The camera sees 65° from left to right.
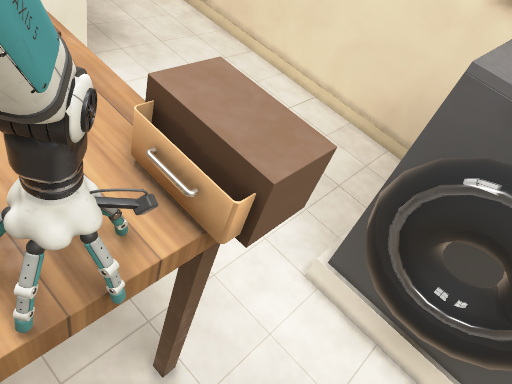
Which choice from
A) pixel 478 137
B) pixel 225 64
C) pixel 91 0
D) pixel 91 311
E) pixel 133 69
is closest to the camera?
pixel 91 311

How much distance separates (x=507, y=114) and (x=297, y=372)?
3.285ft

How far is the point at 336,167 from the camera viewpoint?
2.208 m

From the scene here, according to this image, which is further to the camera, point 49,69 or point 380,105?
point 380,105

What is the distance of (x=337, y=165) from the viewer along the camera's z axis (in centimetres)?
222.3

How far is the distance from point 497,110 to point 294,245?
978 mm

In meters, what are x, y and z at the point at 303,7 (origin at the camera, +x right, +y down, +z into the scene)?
(0.297, -1.153, 2.509)

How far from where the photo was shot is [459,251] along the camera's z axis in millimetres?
1168

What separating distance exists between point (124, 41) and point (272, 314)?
1920 mm

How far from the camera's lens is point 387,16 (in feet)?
7.194

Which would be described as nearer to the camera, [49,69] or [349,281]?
[49,69]

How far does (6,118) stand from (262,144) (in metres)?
0.353

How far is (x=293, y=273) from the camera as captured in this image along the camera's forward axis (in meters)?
1.635

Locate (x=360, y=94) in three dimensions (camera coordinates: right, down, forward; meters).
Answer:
(0.646, -0.602, 2.481)

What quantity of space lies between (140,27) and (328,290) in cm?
211.0

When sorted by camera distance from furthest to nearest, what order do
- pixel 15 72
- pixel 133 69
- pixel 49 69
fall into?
pixel 133 69 → pixel 49 69 → pixel 15 72

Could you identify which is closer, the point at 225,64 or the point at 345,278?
the point at 225,64

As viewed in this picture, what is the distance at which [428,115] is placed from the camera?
2254 mm

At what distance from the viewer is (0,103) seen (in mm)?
267

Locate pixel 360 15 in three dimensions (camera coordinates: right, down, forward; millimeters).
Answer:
(596, -1006, 2290)

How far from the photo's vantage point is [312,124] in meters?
2.438

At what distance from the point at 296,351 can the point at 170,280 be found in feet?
1.686

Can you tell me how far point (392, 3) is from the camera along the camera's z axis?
7.052 ft
